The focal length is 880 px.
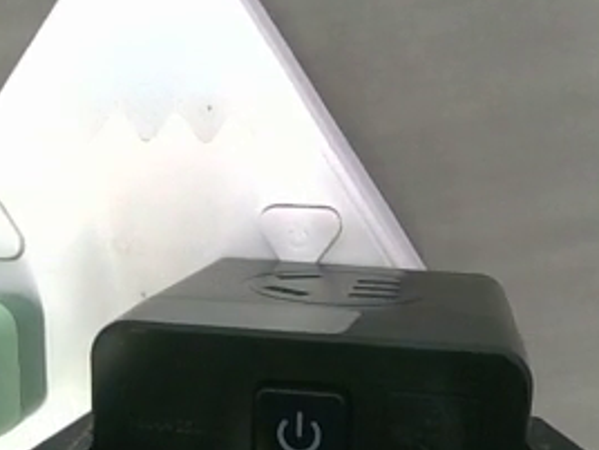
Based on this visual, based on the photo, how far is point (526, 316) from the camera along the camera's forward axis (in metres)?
0.20

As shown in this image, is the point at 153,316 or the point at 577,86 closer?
the point at 153,316

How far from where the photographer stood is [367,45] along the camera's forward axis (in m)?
0.22

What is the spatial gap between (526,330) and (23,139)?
11.8 cm

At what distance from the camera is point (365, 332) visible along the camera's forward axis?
114 mm

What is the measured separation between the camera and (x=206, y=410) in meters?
0.11

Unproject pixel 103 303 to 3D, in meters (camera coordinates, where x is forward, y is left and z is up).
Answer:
(0.180, 0.040, -0.016)

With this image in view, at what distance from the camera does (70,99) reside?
0.18m

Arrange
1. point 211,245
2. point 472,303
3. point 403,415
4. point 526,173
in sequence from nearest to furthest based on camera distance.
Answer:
point 403,415, point 472,303, point 211,245, point 526,173

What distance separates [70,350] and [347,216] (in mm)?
63

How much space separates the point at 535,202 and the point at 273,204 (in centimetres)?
6.7

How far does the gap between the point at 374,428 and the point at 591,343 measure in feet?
0.35

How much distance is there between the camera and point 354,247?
6.91 inches

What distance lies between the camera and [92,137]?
18.1 cm

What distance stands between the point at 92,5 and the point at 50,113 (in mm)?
23

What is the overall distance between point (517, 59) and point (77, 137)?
0.10m

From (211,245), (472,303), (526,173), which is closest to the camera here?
(472,303)

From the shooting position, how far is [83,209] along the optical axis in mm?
181

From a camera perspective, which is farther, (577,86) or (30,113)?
(577,86)

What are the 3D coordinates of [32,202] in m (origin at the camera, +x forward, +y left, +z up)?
(0.182, 0.054, 0.004)

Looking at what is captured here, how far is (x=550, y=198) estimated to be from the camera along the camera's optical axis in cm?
20.6

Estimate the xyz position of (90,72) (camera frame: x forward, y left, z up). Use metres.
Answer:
(0.181, 0.042, 0.030)
